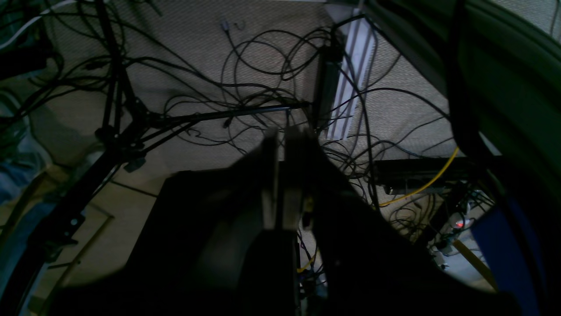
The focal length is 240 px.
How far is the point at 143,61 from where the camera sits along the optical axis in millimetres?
616

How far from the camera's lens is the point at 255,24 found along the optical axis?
54.5cm

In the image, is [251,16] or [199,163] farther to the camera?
[199,163]

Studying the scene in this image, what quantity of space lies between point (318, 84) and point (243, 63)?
0.201 m

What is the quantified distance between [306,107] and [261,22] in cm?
23.9

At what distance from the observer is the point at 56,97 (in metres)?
0.664

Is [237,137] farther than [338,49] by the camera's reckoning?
Yes

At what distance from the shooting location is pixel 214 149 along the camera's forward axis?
0.782 m

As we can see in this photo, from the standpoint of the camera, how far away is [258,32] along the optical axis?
55.7cm

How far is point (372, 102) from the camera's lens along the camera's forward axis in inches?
27.55

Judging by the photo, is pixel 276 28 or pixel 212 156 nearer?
pixel 276 28

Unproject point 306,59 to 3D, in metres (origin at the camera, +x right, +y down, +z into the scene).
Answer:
(0.052, -0.251, 0.595)

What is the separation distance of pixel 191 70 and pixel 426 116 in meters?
0.691

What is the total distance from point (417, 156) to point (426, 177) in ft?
0.270

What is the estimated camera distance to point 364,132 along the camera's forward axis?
30.16 inches

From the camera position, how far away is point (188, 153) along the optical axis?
792mm

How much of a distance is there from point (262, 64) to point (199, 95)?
20.5 centimetres

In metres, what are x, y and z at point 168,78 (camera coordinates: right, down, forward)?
(-0.317, -0.223, 0.645)

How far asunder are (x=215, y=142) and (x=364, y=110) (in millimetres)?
473

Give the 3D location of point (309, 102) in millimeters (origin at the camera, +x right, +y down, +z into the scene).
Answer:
(68, -161, 667)

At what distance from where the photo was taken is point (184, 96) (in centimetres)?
68.1
